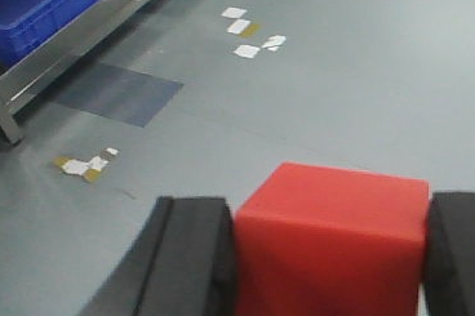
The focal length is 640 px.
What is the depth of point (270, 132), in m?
1.335
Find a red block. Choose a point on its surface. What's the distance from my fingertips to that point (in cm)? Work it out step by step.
Where the fingertips would meet: at (328, 227), depth ≈ 12.0 cm
Red block: at (324, 293), depth ≈ 10.5 cm
Forward = object depth − fingertip depth = 10.5 − 12.0 = -1.5 cm
Right of the fingertips ≈ -0.1 cm
Down from the fingertips ≈ 0.7 cm
Straight-line distance = √(forward² + right² + down²) = √((-1.5)² + (-0.1)² + 0.7²) = 1.7 cm
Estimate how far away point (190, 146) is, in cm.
139.7
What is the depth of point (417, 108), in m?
1.447
